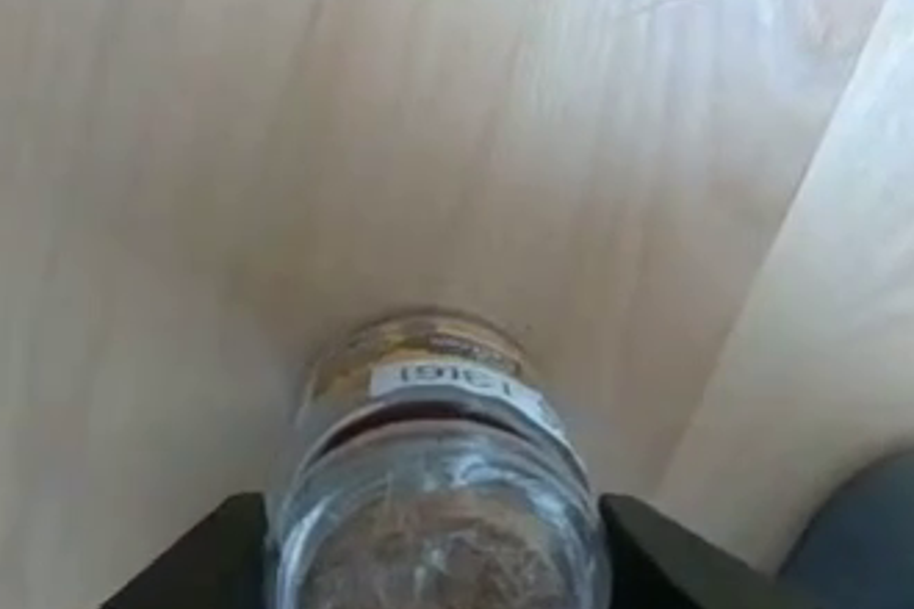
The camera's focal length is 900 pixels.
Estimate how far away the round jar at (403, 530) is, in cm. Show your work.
Physical span ≈ 3.5 cm
Edges: (272, 530), (599, 530)
Apparent span = 599 − 272 = 327 px
Depth = focal length × physical span ÷ apparent span = 900 × 3.5 ÷ 327 = 9.6 cm
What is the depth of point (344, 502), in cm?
9.4
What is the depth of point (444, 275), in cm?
13.7
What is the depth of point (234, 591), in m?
0.08
